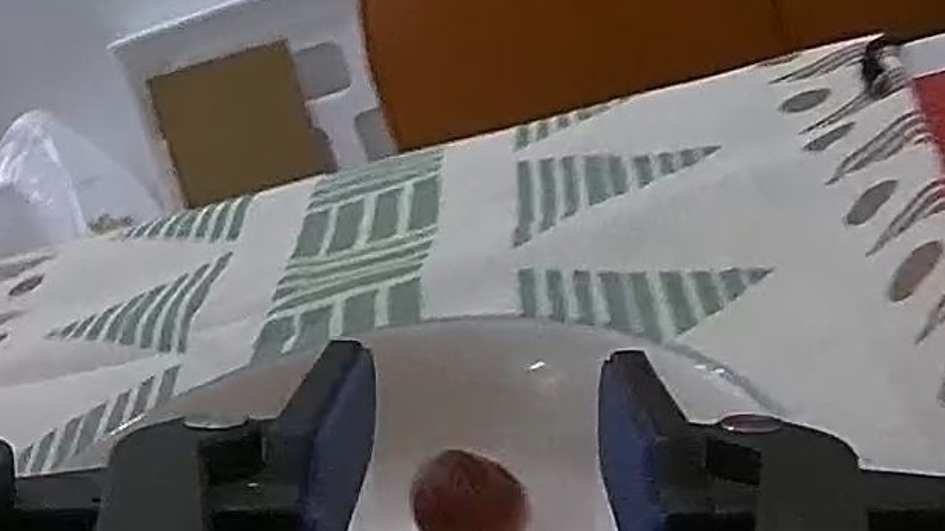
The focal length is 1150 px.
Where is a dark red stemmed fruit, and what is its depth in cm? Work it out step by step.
Pixel: (468, 507)
Endpoints: (410, 504), (528, 504)
Apparent span = 528 - 410 = 118 px
Physical span ≈ 2.6 cm
Distance from the camera = focal length · physical span / apparent span = 1150 · 2.6 / 118 = 25.3 cm
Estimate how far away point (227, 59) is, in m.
1.732
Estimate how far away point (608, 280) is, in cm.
33.9
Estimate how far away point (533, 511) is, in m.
0.242
